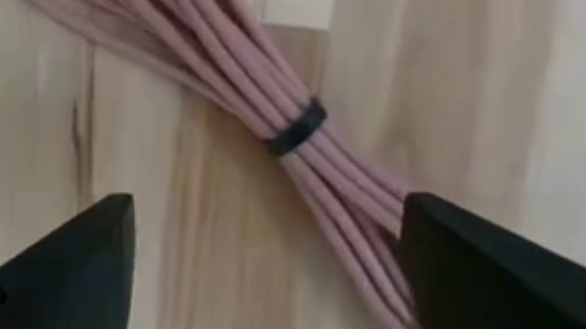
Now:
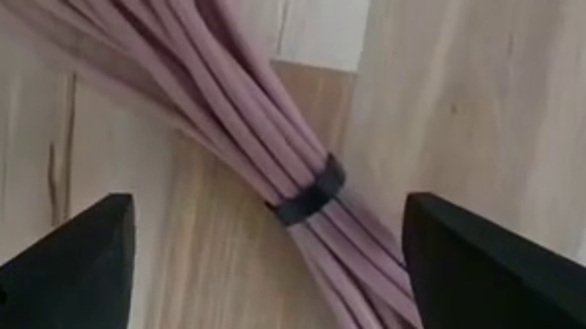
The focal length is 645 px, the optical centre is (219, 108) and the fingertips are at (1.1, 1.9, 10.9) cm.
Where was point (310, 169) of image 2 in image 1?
[300, 108]
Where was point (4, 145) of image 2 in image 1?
[33, 107]
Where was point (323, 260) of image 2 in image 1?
[311, 182]
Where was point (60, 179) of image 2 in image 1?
[83, 132]
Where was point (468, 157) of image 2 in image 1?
[429, 96]
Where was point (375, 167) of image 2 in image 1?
[351, 103]
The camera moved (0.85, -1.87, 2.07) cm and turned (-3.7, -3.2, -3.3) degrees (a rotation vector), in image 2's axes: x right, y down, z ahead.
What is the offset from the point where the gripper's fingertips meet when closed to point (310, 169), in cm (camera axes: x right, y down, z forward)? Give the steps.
Same point in image 1: (300, 108)
Lens distortion: small
Without the rotation = (300, 108) rotated by (3.7, 3.2, 3.3) degrees = (338, 72)
Parallax in y = 72 - 169 = -97 px
Pixels from centre = 72 - 108 = -36 px
Depth = (focal length * move down - pixels from centre * move ahead) / parallax = (645 * (-1.87) - (-36) * 2.07) / (-97) = (-1206.15 - (-74.52)) / (-97) = -1131.63 / (-97) = 11.7 cm
Right of the camera = (x - centre x) * depth / focal length = (310 - 219) * 11.7 / 645 = 1.7 cm
Down from the camera = (y - centre y) * depth / focal length = (169 - 108) * 11.7 / 645 = 1.1 cm
Offset = (right, down, depth) - fingertips = (1.7, 1.1, 11.7) - (1.1, 1.9, 10.9) = (0.6, -0.8, 0.8) cm
If I closed now, would that point be between the fingertips? maybe
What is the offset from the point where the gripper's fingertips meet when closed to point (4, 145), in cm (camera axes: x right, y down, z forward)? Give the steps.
Same point in image 1: (33, 107)
Lens distortion: small
Without the rotation = (33, 107) rotated by (3.7, 3.2, 3.3) degrees = (73, 56)
Parallax in y = 56 - 145 = -89 px
Pixels from centre = 56 - 108 = -52 px
Depth = (focal length * move down - pixels from centre * move ahead) / parallax = (645 * (-1.87) - (-52) * 2.07) / (-89) = (-1206.15 - (-107.64)) / (-89) = -1098.51 / (-89) = 12.3 cm
Right of the camera = (x - centre x) * depth / focal length = (4 - 219) * 12.3 / 645 = -4.1 cm
Down from the camera = (y - centre y) * depth / focal length = (145 - 108) * 12.3 / 645 = 0.7 cm
Offset = (right, down, depth) - fingertips = (-4.1, 0.7, 12.3) - (1.1, 1.9, 10.9) = (-5.2, -1.2, 1.4) cm
If I closed now, would that point be between the fingertips? no
